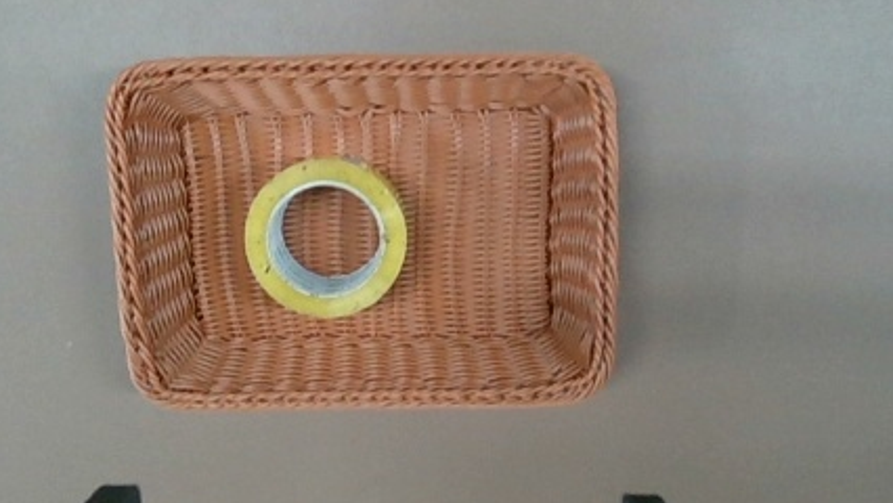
The 3D distance between the tape at (294, 286) and the brown basket at (495, 147) comes to 7.1 in.
For the brown basket at (495, 147), the width is 9.6 in.
The span of the tape at (294, 286) from edge to edge is 4.3 in.
